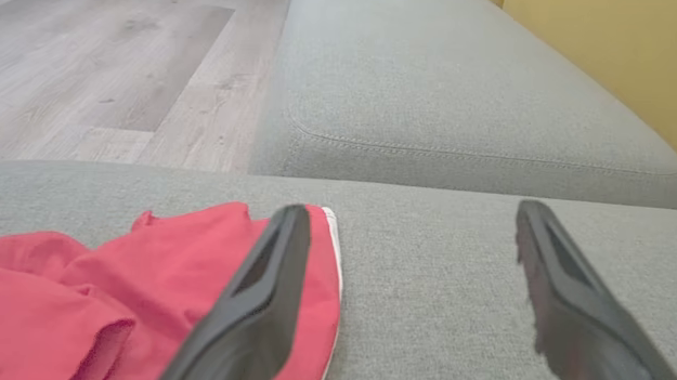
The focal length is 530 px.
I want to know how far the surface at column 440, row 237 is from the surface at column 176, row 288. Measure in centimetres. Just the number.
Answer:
17.5
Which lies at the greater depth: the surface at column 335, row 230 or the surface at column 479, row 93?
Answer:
surface at column 479, row 93
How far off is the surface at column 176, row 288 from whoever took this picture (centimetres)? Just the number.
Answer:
27.0
